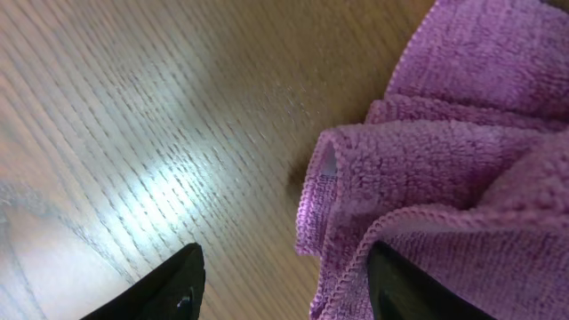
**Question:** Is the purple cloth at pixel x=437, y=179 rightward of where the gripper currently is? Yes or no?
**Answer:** Yes.

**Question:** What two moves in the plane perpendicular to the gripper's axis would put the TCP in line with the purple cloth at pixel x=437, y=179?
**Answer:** 48 mm to the right and 29 mm up.

